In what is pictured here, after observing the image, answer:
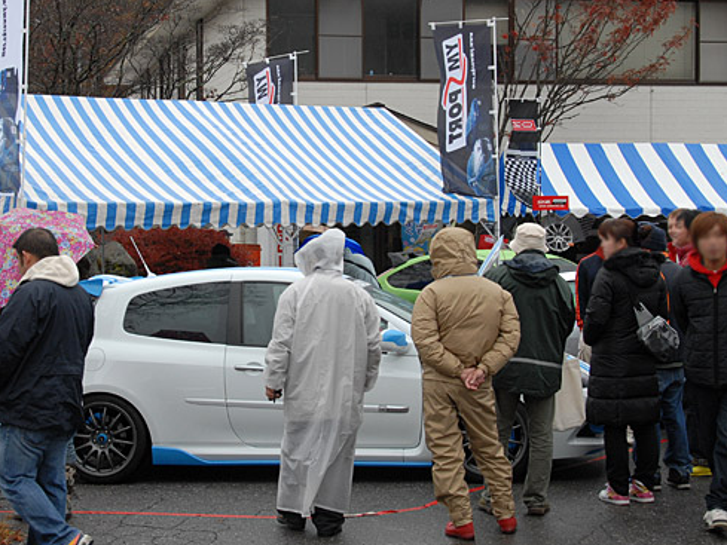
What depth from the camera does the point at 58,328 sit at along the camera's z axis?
4.85m

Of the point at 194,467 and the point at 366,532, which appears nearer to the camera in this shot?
the point at 366,532

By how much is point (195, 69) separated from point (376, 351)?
1614 centimetres

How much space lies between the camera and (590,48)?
19457 millimetres

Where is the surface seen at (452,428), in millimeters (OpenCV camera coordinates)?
(511, 896, 5797)

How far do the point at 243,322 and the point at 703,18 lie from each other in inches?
694

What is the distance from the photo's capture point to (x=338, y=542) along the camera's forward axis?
19.0 ft

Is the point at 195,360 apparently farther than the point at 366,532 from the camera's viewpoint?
Yes

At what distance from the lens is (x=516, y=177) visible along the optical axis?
518 inches

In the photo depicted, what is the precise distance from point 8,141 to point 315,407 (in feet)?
19.0

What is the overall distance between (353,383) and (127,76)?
2139 cm

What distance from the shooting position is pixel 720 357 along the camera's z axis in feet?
19.6

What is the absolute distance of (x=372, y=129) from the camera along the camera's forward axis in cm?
1472

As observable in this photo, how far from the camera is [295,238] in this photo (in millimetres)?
15030

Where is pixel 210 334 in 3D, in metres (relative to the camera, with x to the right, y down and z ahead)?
(-1.11, 0.45, 7.26)

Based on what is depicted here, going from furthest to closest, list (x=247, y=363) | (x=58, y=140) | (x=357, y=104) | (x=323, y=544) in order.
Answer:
(x=357, y=104)
(x=58, y=140)
(x=247, y=363)
(x=323, y=544)

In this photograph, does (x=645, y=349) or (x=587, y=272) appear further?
(x=587, y=272)

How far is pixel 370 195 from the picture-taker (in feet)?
40.1

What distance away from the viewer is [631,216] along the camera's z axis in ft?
52.4

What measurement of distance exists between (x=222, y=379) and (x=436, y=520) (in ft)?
6.07

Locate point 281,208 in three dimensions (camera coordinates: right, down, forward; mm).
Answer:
(-937, -732, 11468)

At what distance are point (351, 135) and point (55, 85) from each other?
6512mm

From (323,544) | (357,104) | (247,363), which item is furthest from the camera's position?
(357,104)
